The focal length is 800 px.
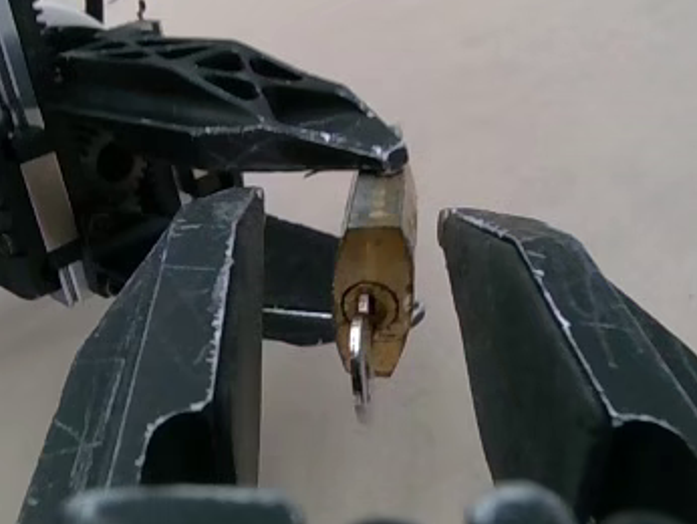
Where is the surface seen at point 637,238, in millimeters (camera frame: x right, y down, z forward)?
(80, -7, 227)

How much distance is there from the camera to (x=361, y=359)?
0.362 ft

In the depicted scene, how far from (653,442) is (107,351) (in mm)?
45

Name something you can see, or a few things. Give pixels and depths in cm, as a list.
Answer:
- key (359, 363): 11.1 cm

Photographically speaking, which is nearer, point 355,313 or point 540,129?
point 355,313

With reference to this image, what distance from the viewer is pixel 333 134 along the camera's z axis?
116 millimetres

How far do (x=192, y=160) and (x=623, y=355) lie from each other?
3.26 inches

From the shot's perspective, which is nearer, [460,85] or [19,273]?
[19,273]

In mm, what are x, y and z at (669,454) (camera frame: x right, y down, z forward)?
(25, 15, 66)

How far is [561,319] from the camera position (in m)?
0.073

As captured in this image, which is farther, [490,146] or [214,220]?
[490,146]

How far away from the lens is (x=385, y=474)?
0.210 metres

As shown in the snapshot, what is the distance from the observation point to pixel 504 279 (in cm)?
8.4

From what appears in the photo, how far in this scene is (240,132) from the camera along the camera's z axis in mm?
122

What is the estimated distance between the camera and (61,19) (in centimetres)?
16.5

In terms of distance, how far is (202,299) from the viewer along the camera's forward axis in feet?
0.236
